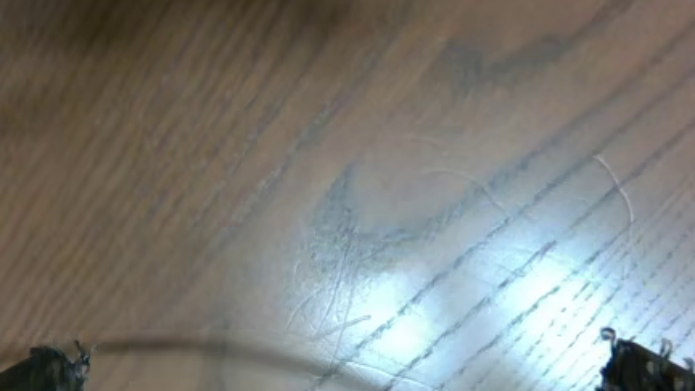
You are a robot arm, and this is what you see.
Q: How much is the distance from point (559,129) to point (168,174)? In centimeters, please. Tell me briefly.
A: Somewhere around 14.0 cm.
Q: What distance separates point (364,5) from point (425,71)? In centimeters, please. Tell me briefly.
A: Straight line: 3.0 cm.
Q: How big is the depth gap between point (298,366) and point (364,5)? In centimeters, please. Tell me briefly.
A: Depth difference is 3.7 cm.
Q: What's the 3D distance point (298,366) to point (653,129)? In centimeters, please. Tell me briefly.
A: I'd say 15.9 cm.
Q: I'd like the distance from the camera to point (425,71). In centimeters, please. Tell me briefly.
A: Its depth is about 17.9 cm.
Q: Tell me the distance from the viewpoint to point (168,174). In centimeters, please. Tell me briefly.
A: Depth: 18.8 cm.
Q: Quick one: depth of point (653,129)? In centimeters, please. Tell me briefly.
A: The camera is 18.6 cm from point (653,129).
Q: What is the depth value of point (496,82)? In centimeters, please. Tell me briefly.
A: About 18.1 cm from the camera.
